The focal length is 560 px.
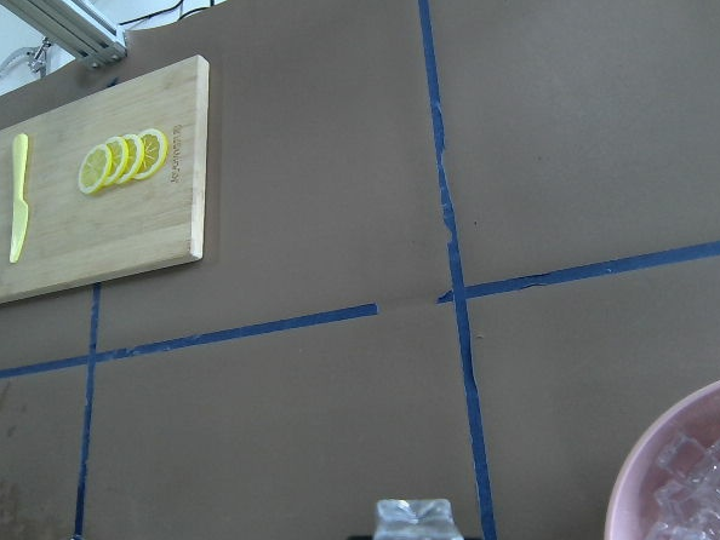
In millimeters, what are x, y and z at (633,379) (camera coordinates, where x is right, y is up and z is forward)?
(190, -76, 386)

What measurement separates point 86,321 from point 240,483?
0.264 meters

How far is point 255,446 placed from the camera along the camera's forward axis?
0.490m

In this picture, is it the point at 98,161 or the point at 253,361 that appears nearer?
the point at 253,361

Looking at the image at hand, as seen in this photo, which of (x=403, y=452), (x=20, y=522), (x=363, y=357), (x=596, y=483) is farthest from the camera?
(x=20, y=522)

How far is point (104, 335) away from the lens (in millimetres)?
596

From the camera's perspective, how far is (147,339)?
1.872ft

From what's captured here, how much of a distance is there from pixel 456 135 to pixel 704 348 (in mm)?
256

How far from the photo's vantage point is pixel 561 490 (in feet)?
1.264

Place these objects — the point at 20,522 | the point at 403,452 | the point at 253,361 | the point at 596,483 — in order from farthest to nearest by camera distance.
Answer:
1. the point at 20,522
2. the point at 253,361
3. the point at 403,452
4. the point at 596,483

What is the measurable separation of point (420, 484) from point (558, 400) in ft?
0.399

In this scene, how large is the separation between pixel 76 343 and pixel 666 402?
1.846ft

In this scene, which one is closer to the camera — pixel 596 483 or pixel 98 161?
pixel 596 483

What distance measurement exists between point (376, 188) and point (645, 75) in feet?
0.777

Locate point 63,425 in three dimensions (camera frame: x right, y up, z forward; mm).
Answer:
(-307, -161, 585)

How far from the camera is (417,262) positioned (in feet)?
1.559

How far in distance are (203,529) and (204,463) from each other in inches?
2.16

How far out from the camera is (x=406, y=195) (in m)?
0.497

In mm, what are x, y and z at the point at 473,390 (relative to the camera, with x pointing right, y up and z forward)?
(87, -92, 428)

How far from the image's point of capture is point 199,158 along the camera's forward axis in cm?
59.4

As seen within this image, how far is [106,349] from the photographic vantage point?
58.9cm

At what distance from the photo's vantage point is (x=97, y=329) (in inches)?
23.69

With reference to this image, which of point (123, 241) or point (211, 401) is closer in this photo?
point (211, 401)
